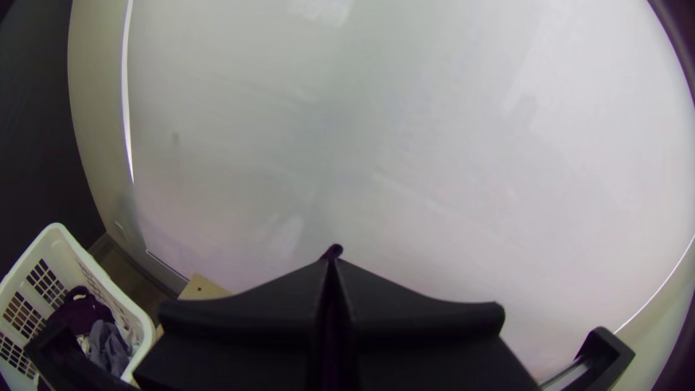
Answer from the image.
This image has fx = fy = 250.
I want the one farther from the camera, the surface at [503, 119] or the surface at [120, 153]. the surface at [120, 153]
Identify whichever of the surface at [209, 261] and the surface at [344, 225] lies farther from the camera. the surface at [209, 261]
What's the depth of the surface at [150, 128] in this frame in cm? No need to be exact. 42cm
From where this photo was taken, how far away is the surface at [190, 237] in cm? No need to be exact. 58cm
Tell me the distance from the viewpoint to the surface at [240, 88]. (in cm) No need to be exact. 32cm
